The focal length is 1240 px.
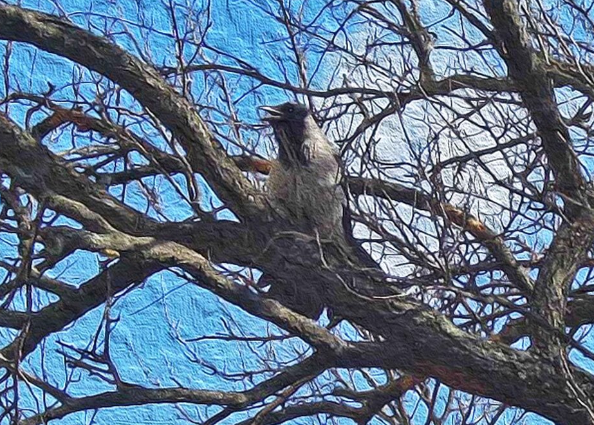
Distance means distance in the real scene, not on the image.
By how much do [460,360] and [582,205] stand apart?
0.65 meters

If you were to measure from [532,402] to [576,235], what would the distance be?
0.53m

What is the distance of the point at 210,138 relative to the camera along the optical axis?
3555 millimetres

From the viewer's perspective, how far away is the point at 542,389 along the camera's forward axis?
352cm

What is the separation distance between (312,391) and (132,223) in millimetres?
1294

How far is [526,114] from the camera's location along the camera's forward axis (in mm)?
4012

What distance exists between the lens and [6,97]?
3.79m

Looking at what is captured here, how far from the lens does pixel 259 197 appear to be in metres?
3.55

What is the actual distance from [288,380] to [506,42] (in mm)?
1211

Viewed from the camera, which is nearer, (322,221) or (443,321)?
(443,321)

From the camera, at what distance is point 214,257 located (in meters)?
3.68

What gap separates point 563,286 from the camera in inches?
147

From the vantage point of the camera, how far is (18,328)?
142 inches

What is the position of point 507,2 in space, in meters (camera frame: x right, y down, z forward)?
(0.63, -0.63, 3.72)

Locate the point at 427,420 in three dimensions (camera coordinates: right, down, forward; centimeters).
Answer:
(44, 70, 416)

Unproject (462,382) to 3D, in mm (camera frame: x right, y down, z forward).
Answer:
(478, 490, 3573)

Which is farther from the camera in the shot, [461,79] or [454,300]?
[461,79]

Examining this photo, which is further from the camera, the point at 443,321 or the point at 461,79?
the point at 461,79

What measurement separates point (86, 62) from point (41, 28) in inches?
6.3

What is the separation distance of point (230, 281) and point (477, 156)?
777 millimetres

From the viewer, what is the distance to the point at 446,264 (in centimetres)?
304
